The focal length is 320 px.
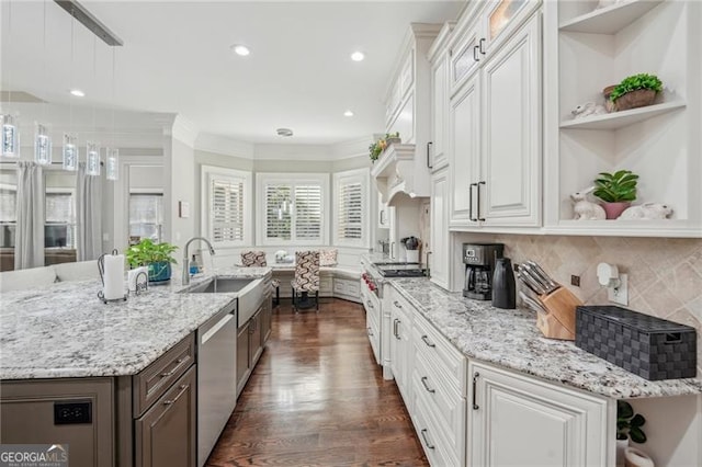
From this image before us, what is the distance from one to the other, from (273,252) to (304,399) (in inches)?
158

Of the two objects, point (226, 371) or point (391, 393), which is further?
point (391, 393)

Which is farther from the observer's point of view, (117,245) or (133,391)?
(117,245)

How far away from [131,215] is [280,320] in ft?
11.1

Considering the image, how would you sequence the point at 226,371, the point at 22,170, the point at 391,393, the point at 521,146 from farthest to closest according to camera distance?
1. the point at 22,170
2. the point at 391,393
3. the point at 226,371
4. the point at 521,146

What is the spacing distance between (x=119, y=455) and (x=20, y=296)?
1.80 meters

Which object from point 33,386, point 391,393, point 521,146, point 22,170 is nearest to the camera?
point 33,386

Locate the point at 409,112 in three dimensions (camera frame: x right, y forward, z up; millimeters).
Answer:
(537, 2922, 1110)

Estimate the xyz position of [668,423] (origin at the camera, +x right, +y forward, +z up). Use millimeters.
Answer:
(1143, 1148, -685)

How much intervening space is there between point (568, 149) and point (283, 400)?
2636 mm

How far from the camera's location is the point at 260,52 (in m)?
2.92

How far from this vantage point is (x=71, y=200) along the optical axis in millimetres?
5012

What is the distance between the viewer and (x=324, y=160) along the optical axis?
6418 mm

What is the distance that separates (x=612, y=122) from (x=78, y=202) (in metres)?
6.31

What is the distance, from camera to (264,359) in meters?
3.46

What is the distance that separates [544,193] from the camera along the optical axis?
4.61 ft

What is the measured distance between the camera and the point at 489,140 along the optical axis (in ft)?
5.94

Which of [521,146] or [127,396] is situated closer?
[127,396]

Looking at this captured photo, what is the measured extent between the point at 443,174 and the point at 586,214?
1.24 meters

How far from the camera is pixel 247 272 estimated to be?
341cm

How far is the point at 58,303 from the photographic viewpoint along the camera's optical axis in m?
2.03

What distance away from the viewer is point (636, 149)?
1.28 meters

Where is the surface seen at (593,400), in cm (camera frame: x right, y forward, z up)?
(77, 102, -53)
